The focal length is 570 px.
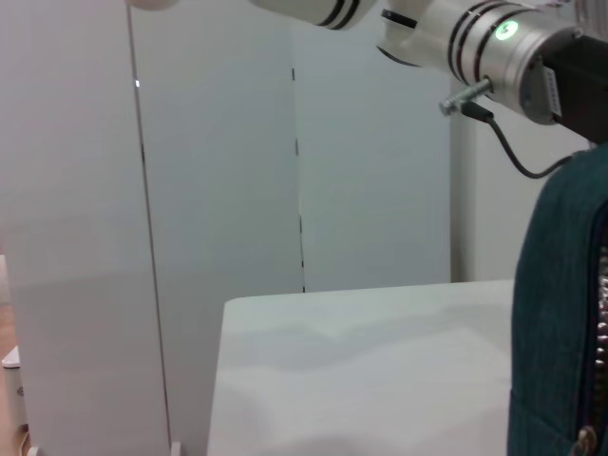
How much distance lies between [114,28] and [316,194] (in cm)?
53.2

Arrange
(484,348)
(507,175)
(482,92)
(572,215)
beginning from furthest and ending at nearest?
(507,175), (484,348), (482,92), (572,215)

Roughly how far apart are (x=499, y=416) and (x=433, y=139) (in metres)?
0.924

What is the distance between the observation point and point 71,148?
1201 mm

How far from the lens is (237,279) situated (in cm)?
129.9

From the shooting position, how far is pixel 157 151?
1249mm

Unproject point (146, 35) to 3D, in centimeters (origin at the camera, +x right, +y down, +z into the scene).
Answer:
(-34.3, -40.8, 121.7)

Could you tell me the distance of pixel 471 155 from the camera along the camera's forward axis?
1237mm

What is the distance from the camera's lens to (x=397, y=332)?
563 mm

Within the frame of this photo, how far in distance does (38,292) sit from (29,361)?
16.2cm

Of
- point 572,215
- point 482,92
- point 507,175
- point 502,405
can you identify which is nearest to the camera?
point 572,215

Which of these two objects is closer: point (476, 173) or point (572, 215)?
point (572, 215)

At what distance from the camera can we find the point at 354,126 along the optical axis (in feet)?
4.100

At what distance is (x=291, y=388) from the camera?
44.5 centimetres

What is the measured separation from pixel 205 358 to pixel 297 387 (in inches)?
36.76

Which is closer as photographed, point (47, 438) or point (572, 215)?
point (572, 215)

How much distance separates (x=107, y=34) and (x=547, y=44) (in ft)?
3.490

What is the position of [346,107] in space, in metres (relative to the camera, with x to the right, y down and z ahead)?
(0.078, -0.264, 1.245)

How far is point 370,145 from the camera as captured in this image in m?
1.256

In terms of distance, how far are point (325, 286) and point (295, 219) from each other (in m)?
0.168

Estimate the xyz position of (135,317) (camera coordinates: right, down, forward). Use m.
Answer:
(-0.390, 0.196, 1.290)

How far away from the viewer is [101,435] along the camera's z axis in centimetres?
132.2
